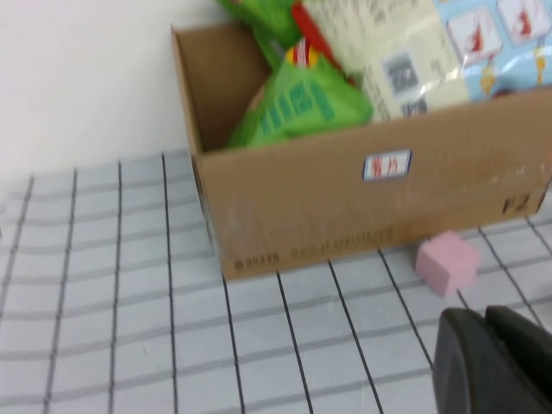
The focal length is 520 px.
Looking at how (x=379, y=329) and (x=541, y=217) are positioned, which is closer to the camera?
(x=379, y=329)

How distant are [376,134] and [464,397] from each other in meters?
0.295

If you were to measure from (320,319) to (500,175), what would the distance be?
191 millimetres

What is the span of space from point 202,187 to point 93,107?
0.768ft

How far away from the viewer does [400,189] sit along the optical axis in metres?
0.417

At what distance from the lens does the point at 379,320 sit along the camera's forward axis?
16.80 inches

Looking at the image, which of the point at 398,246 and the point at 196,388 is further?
the point at 398,246

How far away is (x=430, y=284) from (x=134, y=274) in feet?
0.865

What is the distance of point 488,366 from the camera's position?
8.6 cm

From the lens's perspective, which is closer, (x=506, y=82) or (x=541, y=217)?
(x=506, y=82)

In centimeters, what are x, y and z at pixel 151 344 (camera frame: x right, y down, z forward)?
(-9.9, 10.6, 42.5)

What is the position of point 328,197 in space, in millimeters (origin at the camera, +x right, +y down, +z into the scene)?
(43, -13, 405)

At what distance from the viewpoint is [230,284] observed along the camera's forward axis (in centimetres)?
46.3

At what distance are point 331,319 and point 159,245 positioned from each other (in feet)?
0.600

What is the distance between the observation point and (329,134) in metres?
0.365

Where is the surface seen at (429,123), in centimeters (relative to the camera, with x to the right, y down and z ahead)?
(11.2, -6.5, 37.4)

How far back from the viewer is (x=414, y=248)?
18.80 inches

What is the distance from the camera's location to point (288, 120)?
15.53 inches

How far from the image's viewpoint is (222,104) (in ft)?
1.815

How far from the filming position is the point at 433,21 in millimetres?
370

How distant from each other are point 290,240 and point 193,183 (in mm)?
175
